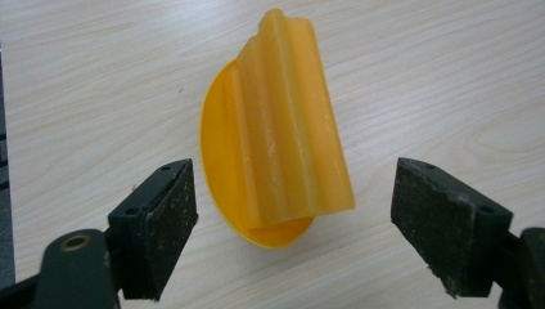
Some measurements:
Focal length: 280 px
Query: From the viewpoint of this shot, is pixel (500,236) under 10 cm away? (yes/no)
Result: Yes.
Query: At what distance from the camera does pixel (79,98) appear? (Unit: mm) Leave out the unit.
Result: 263
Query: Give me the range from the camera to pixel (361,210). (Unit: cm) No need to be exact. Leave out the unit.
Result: 22
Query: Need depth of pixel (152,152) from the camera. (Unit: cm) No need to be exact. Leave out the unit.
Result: 24
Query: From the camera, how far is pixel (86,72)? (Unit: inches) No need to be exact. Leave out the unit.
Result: 11
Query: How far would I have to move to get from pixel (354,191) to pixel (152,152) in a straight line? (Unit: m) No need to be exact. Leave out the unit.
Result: 0.17
